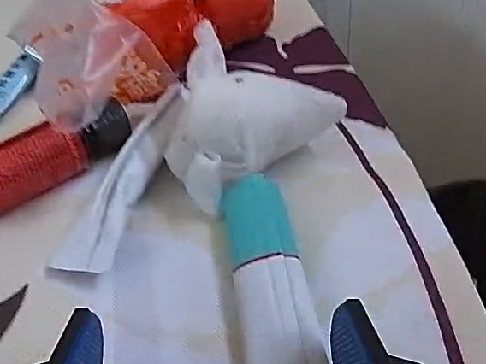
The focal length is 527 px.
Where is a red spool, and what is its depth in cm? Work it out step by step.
Location: (28, 174)
Edges: (4, 140), (34, 199)
Size in pixels = sqrt((34 - 4)^2 + (199 - 140)^2) = 66 px
Physical size: about 2.3 cm
Depth = focal length * physical size / size in pixels = 527 * 2.3 / 66 = 18.4 cm
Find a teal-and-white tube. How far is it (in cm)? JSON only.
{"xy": [276, 298], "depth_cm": 13.6}
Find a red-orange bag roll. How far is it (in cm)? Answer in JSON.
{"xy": [208, 4], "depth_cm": 22.7}
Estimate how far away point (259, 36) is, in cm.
25.3
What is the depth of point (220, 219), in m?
0.170
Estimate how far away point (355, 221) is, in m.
0.163
